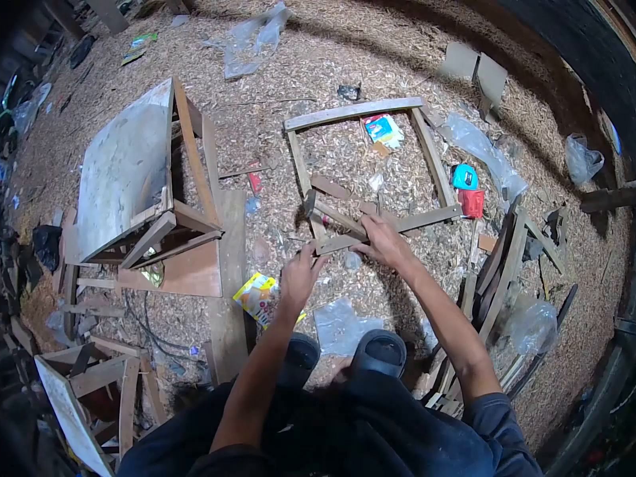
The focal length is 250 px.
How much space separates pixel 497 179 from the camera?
54.3 cm

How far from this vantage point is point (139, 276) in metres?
0.518

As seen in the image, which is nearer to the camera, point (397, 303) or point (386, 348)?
point (386, 348)

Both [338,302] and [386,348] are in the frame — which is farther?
[338,302]

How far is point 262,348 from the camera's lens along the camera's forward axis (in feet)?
1.166

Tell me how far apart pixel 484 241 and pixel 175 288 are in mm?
799

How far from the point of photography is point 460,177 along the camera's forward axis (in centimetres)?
53.3

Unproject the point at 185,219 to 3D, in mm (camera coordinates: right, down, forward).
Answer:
(-241, -34, 399)

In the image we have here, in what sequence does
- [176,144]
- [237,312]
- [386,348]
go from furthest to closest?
[176,144] → [237,312] → [386,348]

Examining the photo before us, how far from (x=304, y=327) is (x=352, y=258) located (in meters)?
0.197

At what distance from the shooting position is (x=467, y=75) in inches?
20.31

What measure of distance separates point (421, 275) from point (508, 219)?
389mm

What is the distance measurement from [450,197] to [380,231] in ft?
0.739

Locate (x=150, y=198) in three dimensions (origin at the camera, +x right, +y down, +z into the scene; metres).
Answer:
(-0.266, -0.063, 0.318)

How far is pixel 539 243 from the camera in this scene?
501 mm

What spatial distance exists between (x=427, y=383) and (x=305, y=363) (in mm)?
337

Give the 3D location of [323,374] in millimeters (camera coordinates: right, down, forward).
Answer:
(11, 331, 533)

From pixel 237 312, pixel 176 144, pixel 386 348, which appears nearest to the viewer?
pixel 386 348

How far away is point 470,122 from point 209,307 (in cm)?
85.9

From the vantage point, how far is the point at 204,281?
502 millimetres

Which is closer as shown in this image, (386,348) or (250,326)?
(386,348)

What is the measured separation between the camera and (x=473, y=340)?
306 millimetres

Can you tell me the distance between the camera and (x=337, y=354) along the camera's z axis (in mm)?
540
